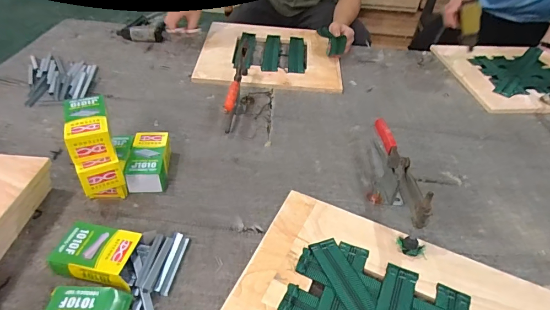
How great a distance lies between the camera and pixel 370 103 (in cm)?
97.1

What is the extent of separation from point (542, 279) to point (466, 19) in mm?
725

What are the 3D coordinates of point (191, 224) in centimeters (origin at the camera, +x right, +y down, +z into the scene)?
(-14.2, 11.9, 61.5)

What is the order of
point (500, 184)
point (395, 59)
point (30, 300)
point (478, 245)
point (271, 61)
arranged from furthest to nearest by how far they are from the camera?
point (395, 59) → point (271, 61) → point (500, 184) → point (478, 245) → point (30, 300)

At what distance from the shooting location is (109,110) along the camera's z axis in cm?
83.5

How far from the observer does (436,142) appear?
2.833 feet

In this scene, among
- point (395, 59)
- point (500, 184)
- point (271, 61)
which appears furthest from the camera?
point (395, 59)

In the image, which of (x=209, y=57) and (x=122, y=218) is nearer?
(x=122, y=218)

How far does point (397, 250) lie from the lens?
23.07 inches

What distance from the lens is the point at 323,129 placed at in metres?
0.86

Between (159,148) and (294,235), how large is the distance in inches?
12.24

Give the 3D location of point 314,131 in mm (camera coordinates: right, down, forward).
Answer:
(94, -57, 854)

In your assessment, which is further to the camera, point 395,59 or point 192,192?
point 395,59

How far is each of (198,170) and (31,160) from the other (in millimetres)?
281

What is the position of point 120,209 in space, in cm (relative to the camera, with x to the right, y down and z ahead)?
(-27.0, 9.6, 63.4)

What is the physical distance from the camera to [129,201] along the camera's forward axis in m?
0.65

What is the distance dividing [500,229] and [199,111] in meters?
0.68

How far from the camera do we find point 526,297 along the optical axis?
537mm

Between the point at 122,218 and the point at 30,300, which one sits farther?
the point at 122,218

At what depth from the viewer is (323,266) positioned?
0.55m

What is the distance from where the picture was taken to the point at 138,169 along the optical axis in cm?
64.5

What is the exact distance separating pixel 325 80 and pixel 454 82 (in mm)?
394

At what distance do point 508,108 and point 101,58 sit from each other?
113.1 cm
